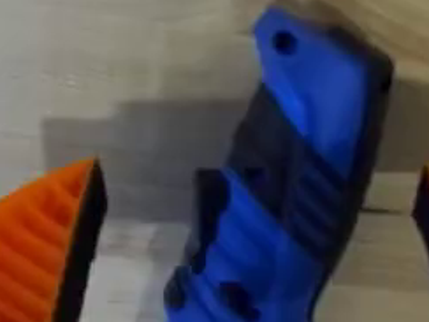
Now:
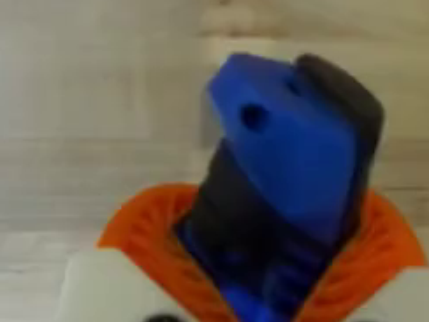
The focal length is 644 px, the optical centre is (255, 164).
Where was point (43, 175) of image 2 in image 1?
[11, 178]
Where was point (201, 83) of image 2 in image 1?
[231, 93]
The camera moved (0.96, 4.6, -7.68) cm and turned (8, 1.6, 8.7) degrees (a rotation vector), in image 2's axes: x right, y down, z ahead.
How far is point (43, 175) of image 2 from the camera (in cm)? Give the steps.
Match in image 1: (11, 178)
Lens distortion: small
With the camera's turn undone = (11, 178) rotated by (-8, -1.6, -8.7) degrees = (-2, 309)
Disparity in y = 309 - 175 = 134 px
Pixels from centre = 309 - 164 = 145 px
Depth = (focal length * move down - pixels from centre * move ahead) / disparity = (644 * 4.6 - 145 * (-7.68)) / 134 = (2962.4 - (-1113.6)) / 134 = 4076 / 134 = 30.4 cm
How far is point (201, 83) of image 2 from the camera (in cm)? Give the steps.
Match in image 1: (231, 93)
Lens distortion: small
With the camera's turn undone = (231, 93) rotated by (-8, -1.6, -8.7) degrees = (210, 189)
Disparity in y = 189 - 83 = 106 px
Pixels from centre = 189 - 164 = 25 px
Depth = (focal length * move down - pixels from centre * move ahead) / disparity = (644 * 4.6 - 25 * (-7.68)) / 106 = (2962.4 - (-192)) / 106 = 3154.4 / 106 = 29.8 cm
